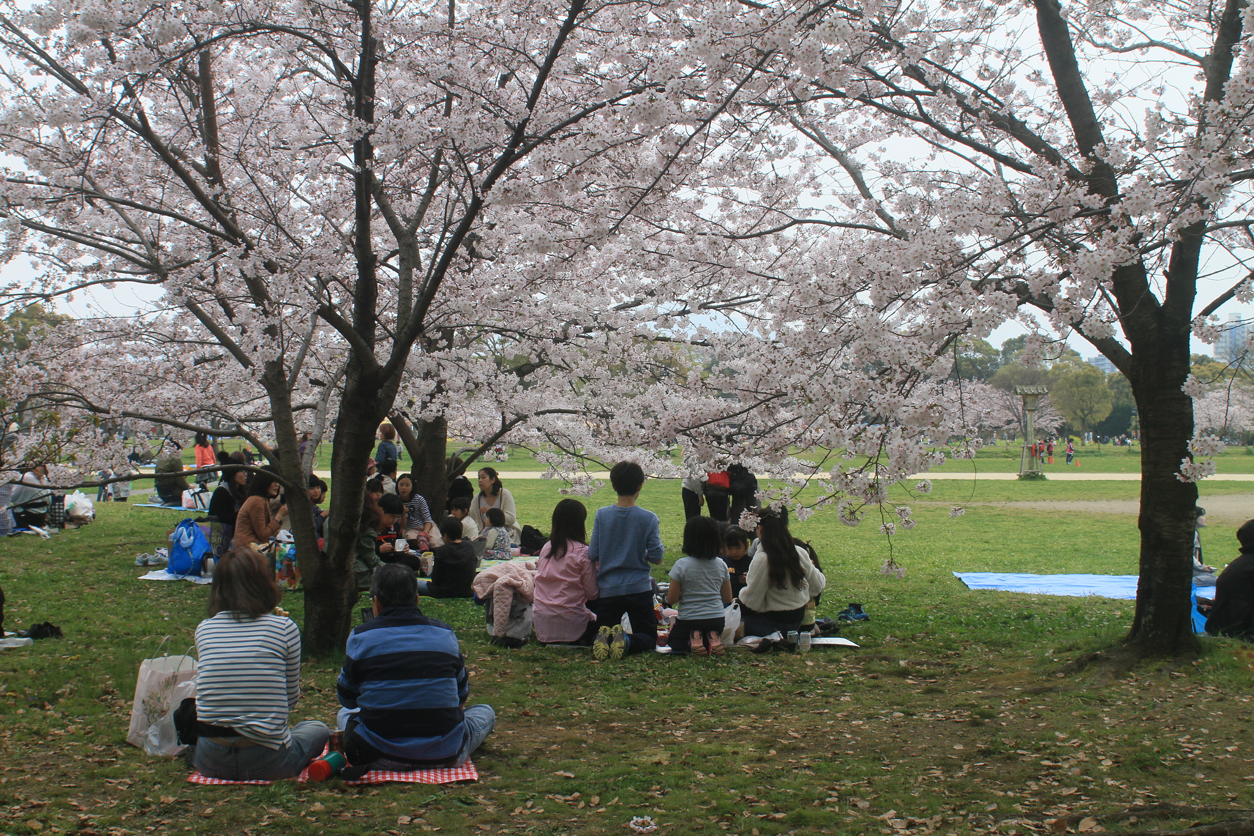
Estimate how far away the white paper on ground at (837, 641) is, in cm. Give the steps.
Opposite edges: (810, 642), (858, 644)
Actual size ≈ 38.1 cm
Size in the image = √((858 - 810)² + (644 - 642)²) = 48 px
Focal length ≈ 860 px
Depth = focal length · actual size / size in the image = 860 · 38.1 / 48 = 682.6 cm
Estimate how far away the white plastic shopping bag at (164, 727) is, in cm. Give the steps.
Opposite edges: (185, 681), (173, 756)
Actual size ≈ 36.5 cm
Size in the image = √((185 - 173)² + (756 - 681)²) = 76 px
Depth = focal length · actual size / size in the image = 860 · 36.5 / 76 = 413.0 cm
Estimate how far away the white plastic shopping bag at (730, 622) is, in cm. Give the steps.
Opposite edges: (737, 598), (727, 645)
Actual size ≈ 37.9 cm
Size in the image = √((737 - 727)² + (645 - 598)²) = 48 px
Depth = focal length · actual size / size in the image = 860 · 37.9 / 48 = 679.0 cm
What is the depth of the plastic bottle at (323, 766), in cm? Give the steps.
Opposite edges: (307, 777), (345, 757)
Actual size ≈ 19.3 cm
Size in the image = √((345 - 307)² + (777 - 757)²) = 43 px
Depth = focal length · actual size / size in the image = 860 · 19.3 / 43 = 386.0 cm
